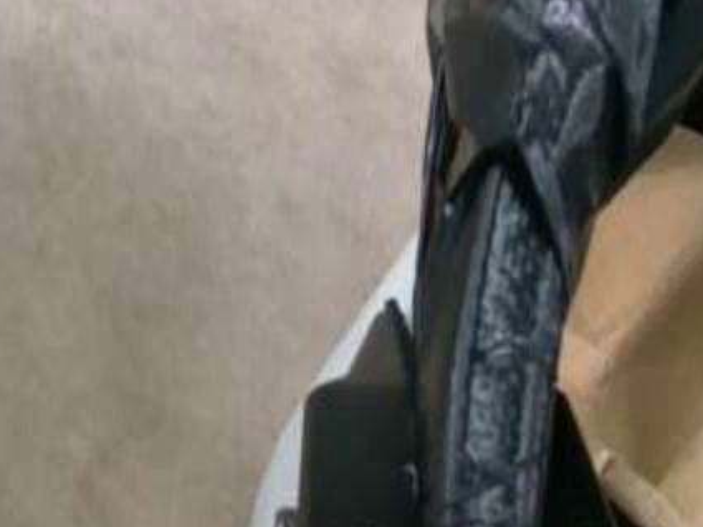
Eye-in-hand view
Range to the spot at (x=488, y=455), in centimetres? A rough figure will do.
It's roughly 9 cm from the lens.
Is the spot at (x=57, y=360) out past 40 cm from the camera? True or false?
true
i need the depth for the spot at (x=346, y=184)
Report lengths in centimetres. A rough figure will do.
I'd say 88 cm.
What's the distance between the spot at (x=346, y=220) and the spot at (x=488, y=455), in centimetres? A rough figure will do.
The distance is about 77 cm.
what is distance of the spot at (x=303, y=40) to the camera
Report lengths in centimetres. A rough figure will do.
97 cm, roughly.
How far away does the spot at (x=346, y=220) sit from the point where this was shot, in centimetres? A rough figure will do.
85 cm.
